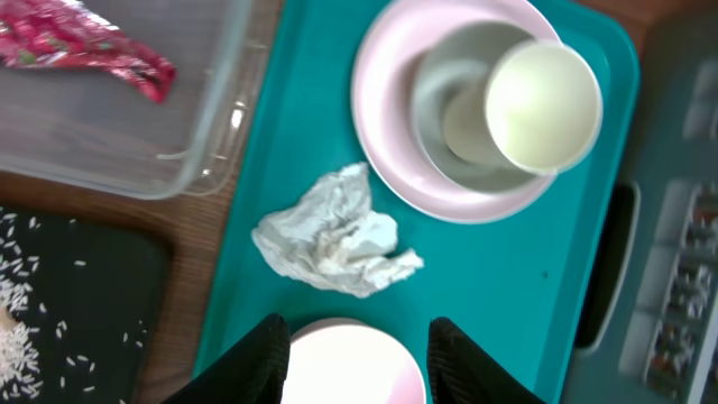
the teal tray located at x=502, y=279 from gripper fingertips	254 millimeters.
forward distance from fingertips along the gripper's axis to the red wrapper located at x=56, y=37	168 millimeters.
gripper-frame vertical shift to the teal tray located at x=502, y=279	Down 126 millimeters.
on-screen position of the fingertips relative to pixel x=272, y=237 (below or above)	Below.
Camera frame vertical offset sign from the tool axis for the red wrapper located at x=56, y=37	Up.
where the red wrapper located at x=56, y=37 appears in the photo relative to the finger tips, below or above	Above.
